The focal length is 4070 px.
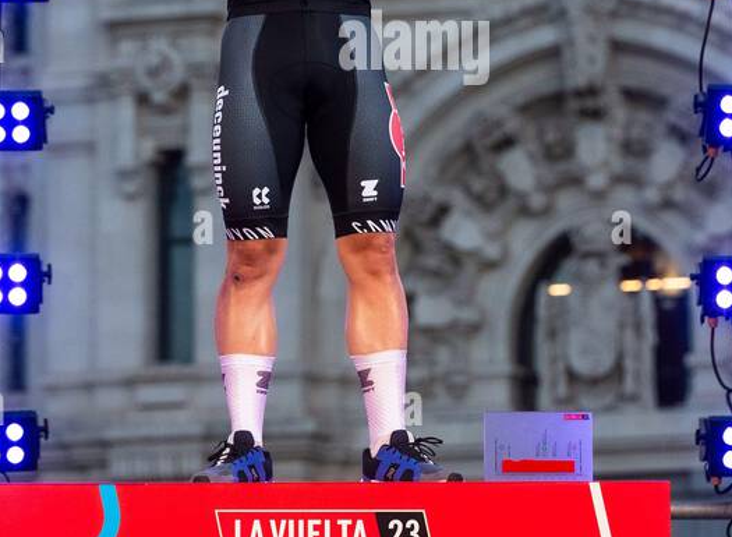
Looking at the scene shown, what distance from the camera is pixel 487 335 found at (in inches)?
2014

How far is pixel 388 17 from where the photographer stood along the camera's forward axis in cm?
5101

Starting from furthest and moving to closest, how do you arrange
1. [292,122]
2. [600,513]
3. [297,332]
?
[297,332], [292,122], [600,513]

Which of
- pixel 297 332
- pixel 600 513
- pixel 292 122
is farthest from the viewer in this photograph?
pixel 297 332

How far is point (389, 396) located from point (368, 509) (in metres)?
2.51

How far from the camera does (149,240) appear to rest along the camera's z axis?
51497mm

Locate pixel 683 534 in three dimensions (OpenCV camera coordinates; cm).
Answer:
(373, 312, 4783)

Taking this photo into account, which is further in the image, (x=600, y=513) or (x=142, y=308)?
(x=142, y=308)

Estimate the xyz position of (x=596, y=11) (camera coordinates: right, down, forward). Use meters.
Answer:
(2.83, -3.15, 49.86)

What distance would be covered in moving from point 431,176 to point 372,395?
118ft

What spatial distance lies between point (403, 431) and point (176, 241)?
3687 centimetres

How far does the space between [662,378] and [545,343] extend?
1.52 metres

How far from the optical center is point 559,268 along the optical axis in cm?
5148

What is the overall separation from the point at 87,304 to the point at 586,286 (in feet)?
21.0

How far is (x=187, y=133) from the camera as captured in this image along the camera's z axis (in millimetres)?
51252

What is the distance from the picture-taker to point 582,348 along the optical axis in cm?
5051

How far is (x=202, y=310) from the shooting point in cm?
5093

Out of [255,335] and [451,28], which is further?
[451,28]

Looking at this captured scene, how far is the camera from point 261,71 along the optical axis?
15.4 meters

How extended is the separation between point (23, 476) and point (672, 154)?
29.3 feet

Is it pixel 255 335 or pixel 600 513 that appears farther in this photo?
pixel 255 335

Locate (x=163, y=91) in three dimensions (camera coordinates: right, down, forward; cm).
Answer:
(-255, -223, 5133)

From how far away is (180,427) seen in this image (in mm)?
50298
